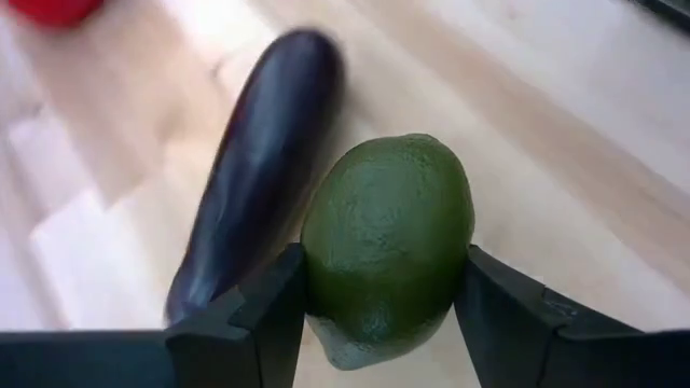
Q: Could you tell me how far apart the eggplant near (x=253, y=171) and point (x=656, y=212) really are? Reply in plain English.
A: The distance of the eggplant near (x=253, y=171) from point (x=656, y=212) is about 16.5 cm.
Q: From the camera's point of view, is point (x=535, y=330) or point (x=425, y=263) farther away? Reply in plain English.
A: Of the pair point (x=425, y=263) and point (x=535, y=330), the one farther out is point (x=425, y=263).
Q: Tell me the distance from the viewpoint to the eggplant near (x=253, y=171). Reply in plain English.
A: The distance between the lens and the eggplant near (x=253, y=171) is 14.0 cm.
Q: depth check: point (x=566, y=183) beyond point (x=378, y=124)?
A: No.
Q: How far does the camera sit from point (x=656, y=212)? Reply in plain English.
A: Point (x=656, y=212) appears at a camera distance of 14.1 cm.
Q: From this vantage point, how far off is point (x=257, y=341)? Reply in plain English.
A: The depth of point (x=257, y=341) is 6.4 cm.
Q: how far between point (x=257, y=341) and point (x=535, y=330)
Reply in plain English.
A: The actual distance between point (x=257, y=341) and point (x=535, y=330) is close to 5.1 cm.
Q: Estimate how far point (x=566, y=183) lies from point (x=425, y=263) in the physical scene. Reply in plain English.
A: From point (x=425, y=263) to point (x=566, y=183) it is 10.1 cm.
